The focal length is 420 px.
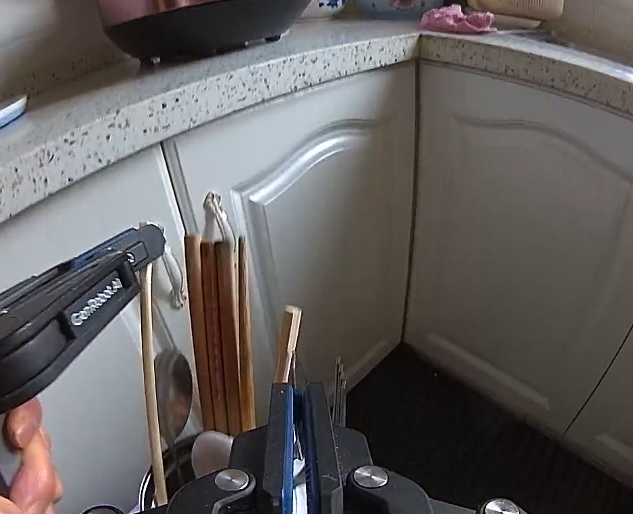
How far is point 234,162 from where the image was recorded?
438 mm

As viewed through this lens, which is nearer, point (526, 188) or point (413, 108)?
point (526, 188)

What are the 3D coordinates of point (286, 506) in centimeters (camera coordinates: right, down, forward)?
(-0.5, 4.9, 7.3)

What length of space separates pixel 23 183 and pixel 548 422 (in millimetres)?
980

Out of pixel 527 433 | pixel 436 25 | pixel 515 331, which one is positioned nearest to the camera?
pixel 436 25

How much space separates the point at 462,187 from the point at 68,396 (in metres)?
0.658

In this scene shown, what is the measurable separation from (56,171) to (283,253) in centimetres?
32.7

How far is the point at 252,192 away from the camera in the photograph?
1.560 ft

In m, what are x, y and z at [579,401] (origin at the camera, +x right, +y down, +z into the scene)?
(0.528, 0.272, 0.678)

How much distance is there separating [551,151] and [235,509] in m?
0.621

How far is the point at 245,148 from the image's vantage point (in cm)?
44.1

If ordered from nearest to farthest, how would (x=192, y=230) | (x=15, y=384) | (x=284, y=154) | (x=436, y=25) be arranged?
(x=15, y=384) → (x=192, y=230) → (x=284, y=154) → (x=436, y=25)

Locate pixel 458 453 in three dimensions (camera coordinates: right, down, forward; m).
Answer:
(0.312, 0.414, 0.794)

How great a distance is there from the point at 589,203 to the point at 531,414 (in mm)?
508

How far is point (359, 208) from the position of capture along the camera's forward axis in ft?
2.137

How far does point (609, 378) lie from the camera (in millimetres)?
603

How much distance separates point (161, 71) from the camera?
448mm

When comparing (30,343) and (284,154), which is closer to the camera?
(30,343)

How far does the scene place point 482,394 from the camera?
89.7 centimetres

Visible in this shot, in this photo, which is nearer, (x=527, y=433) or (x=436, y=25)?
(x=436, y=25)

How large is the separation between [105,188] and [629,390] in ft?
2.784

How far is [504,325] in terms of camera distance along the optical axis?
29.66 inches

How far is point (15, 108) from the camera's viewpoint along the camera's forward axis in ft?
1.308
